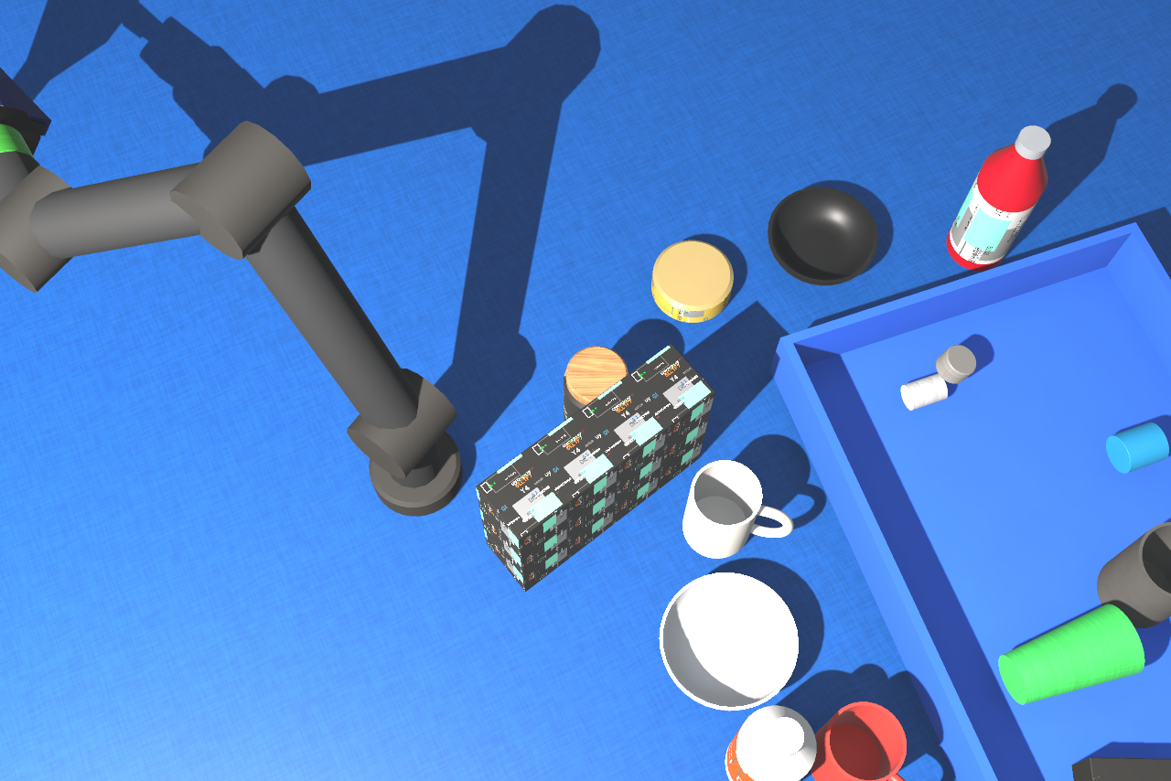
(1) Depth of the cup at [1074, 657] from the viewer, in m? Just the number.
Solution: 1.19
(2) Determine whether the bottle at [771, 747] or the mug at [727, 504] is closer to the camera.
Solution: bottle
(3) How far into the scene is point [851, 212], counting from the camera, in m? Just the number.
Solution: 1.43
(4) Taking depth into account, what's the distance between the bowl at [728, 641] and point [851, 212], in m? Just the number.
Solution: 0.49
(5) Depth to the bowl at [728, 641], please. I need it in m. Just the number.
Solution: 1.26
